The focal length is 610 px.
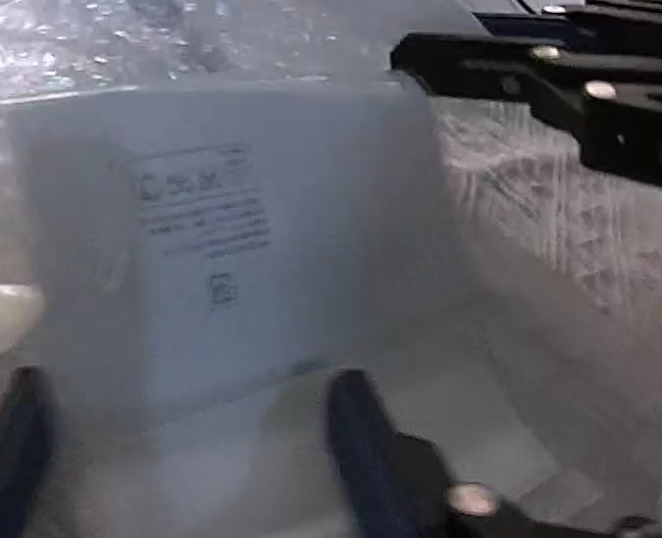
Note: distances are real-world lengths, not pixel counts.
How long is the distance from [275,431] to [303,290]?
1.25 inches

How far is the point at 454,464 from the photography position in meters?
0.14

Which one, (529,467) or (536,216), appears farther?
(536,216)

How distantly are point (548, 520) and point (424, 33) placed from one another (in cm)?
13.5

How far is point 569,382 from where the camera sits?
0.569ft

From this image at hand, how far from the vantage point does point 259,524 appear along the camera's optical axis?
119 mm

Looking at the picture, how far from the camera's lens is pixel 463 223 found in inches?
7.95

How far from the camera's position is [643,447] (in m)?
0.17

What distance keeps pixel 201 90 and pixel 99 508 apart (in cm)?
8.8

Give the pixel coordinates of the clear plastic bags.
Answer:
(40, 29)

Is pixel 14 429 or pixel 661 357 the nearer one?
pixel 14 429

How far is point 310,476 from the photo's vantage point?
12.7 cm

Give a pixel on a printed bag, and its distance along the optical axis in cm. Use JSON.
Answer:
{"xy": [227, 236], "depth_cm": 12.3}

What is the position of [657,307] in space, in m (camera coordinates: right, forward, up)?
(0.129, 0.211, -0.017)

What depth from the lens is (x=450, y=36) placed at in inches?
6.16

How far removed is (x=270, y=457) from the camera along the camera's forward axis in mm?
126

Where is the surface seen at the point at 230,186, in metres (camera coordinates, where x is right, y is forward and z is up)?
(-0.021, 0.123, 0.017)

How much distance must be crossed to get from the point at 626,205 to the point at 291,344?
18.5 cm

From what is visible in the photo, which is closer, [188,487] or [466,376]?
[188,487]
